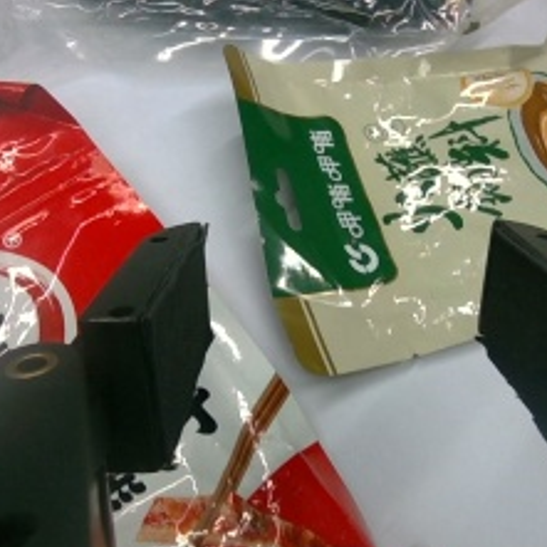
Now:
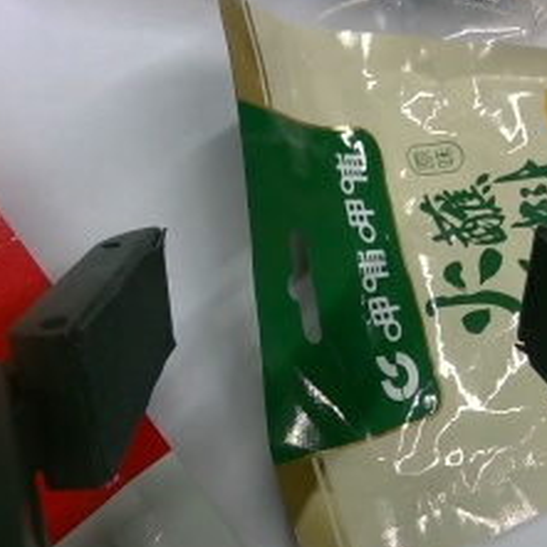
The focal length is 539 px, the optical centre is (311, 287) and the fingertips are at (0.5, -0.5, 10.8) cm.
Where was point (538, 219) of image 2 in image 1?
[463, 158]
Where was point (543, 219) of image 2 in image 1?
[466, 157]
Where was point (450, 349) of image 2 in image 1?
[401, 244]
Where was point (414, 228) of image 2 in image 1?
[372, 174]
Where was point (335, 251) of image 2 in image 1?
[311, 184]
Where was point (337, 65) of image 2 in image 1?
[309, 82]
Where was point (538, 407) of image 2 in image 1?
[469, 278]
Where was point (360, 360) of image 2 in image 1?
[332, 246]
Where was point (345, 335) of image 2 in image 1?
[319, 232]
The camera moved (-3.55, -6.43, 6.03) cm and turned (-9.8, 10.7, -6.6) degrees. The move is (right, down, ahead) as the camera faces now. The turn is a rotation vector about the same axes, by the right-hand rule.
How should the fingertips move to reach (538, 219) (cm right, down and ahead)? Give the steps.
Same point in image 1: (463, 158)
Lens distortion: small
With the camera's turn undone = (463, 158) rotated by (9.8, -10.7, 6.6) degrees = (383, 76)
Disparity in x = 383 - 538 = -155 px
Pixels from centre = 383 - 311 = 72 px
Depth = (focal length * move right - pixels from centre * move ahead) / disparity = (539 * (-3.55) - 72 * 6.03) / (-155) = (-1913.45 - 434.16) / (-155) = -2347.61 / (-155) = 15.1 cm
Right of the camera = (x - centre x) * depth / focal length = (538 - 311) * 15.1 / 539 = 6.4 cm
Down from the camera = (y - centre y) * depth / focal length = (219 - 287) * 15.1 / 539 = -1.9 cm
From the fingertips = (right, down, depth) - fingertips = (6.4, -1.9, 15.1) - (0.5, -0.5, 10.8) = (5.9, -1.4, 4.3) cm
Would closing now pinch that exact spot? no
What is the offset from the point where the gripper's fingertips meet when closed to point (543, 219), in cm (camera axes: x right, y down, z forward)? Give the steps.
Same point in image 1: (466, 157)
Lens distortion: small
With the camera's turn undone = (466, 157) rotated by (9.8, -10.7, 6.6) degrees = (386, 75)
Disparity in x = 386 - 543 = -157 px
Pixels from centre = 386 - 311 = 75 px
Depth = (focal length * move right - pixels from centre * move ahead) / disparity = (539 * (-3.55) - 75 * 6.03) / (-157) = (-1913.45 - 452.25) / (-157) = -2365.7 / (-157) = 15.1 cm
Right of the camera = (x - centre x) * depth / focal length = (543 - 311) * 15.1 / 539 = 6.5 cm
Down from the camera = (y - centre y) * depth / focal length = (219 - 287) * 15.1 / 539 = -1.9 cm
From the fingertips = (right, down, depth) - fingertips = (6.5, -1.9, 15.1) - (0.5, -0.5, 10.8) = (6.0, -1.4, 4.3) cm
Would closing now pinch that exact spot? no
